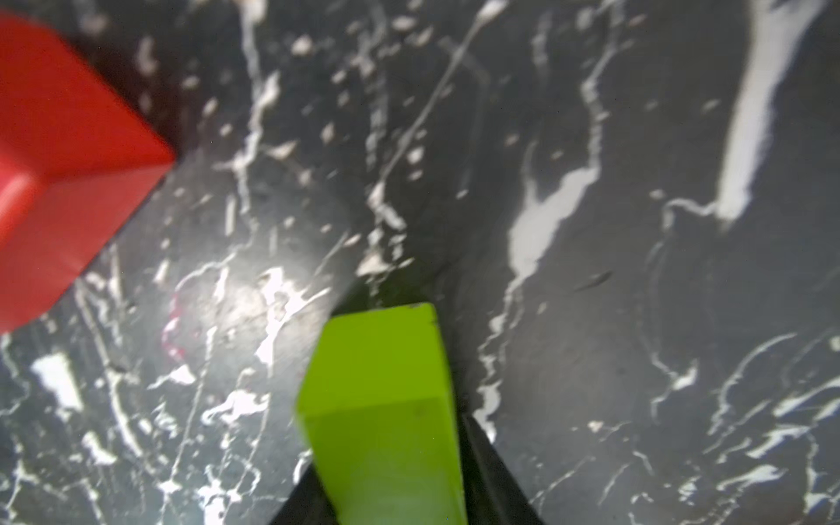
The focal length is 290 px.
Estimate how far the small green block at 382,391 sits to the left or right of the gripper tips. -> 1.0 centimeters to the left
